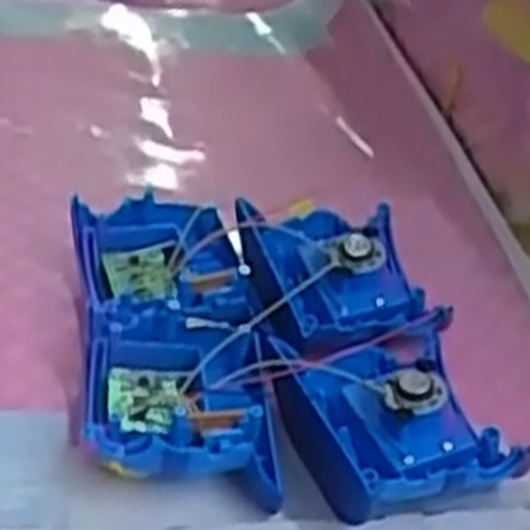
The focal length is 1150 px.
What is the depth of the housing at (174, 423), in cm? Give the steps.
Endpoints: (81, 424), (275, 426)
Real span ≈ 8.0 cm
Span in the image = √((275 - 81)² + (426 - 424)²) = 194 px
Depth = focal length × real span / span in the image = 1150 × 8.0 / 194 = 47.4 cm
